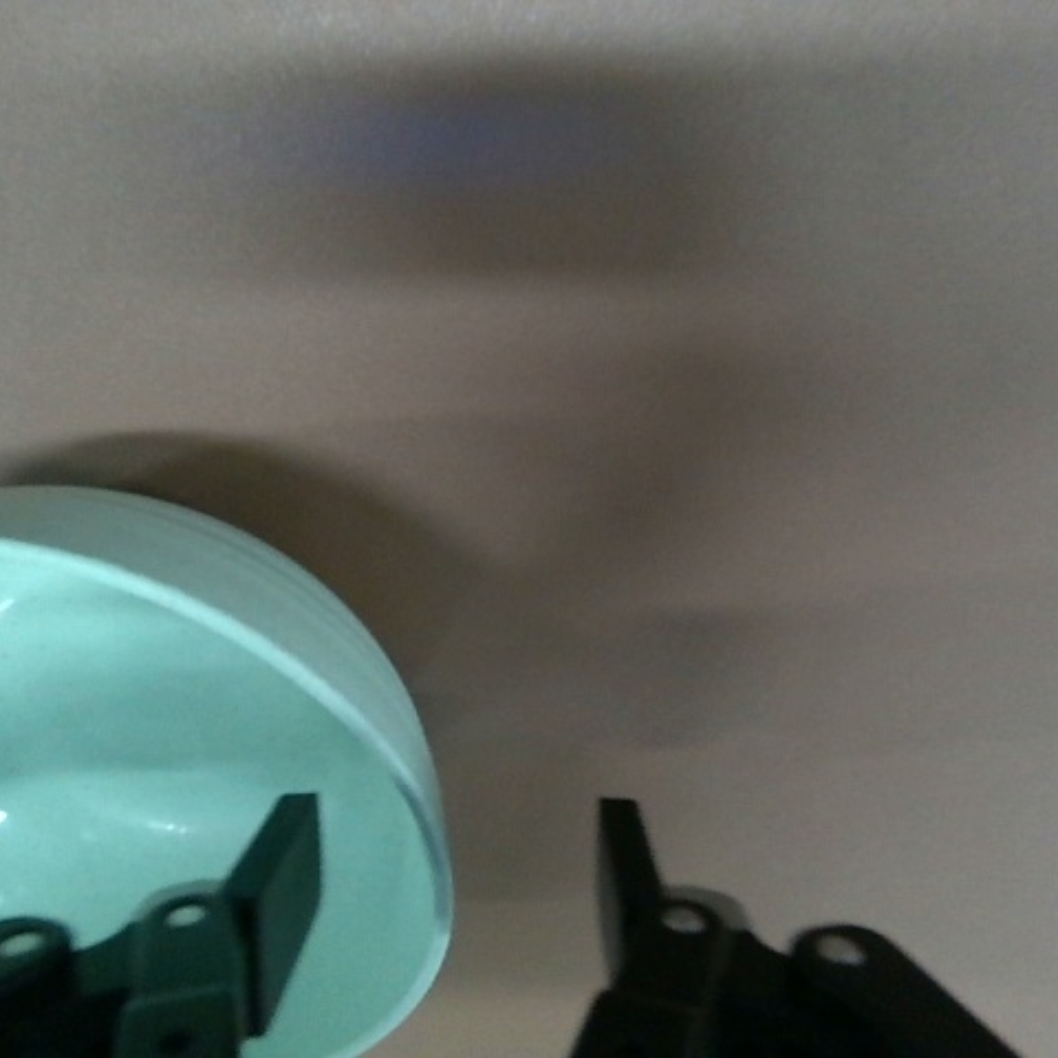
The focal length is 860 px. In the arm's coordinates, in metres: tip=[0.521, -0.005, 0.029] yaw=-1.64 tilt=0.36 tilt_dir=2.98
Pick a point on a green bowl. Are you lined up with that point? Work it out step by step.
Green bowl: pixel (76, 684)
Going straight down, the gripper lands at: (463, 842)
Gap right in the picture: about -0.085 m
Gap up in the picture: about 0.016 m
Picture right, in the arm's axes = (cos(yaw), sin(yaw)) = (cos(-1.64), sin(-1.64)) = (-0.069, -0.998)
Picture up, in the arm's axes = (-sin(yaw), cos(yaw)) = (0.998, -0.069)
Move = gap right * picture right + gap up * picture up = -0.085 * (-0.069, -0.998) + 0.016 * (0.998, -0.069) = (0.022, 0.084) m
Target = tip + move = (0.521, -0.005) + (0.022, 0.084) = (0.543, 0.079) m
Distance to move = sqrt(0.022^2 + 0.084^2) = 0.087 m
Lined up (within 0.02 m)? 0.087 >= 0.02, so no
